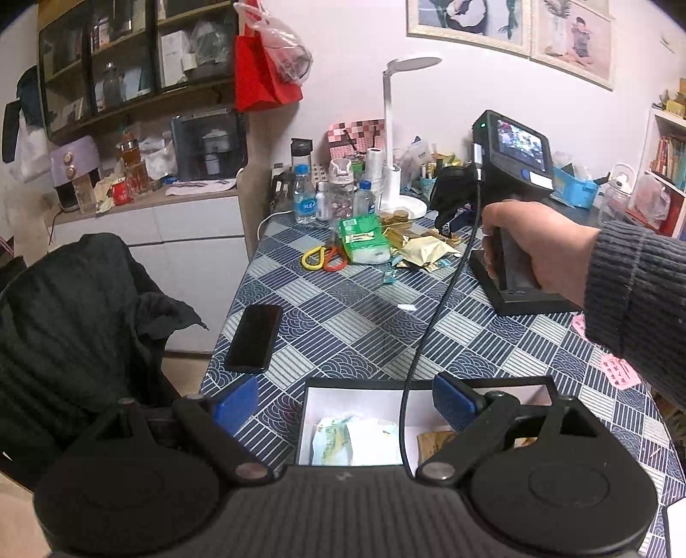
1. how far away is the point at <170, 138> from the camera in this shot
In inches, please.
41.4
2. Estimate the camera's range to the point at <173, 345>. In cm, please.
139.1
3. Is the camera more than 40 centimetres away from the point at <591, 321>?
No
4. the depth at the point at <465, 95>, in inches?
41.1
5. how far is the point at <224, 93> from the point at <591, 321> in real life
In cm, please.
133.5
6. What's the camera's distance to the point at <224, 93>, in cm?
100.0
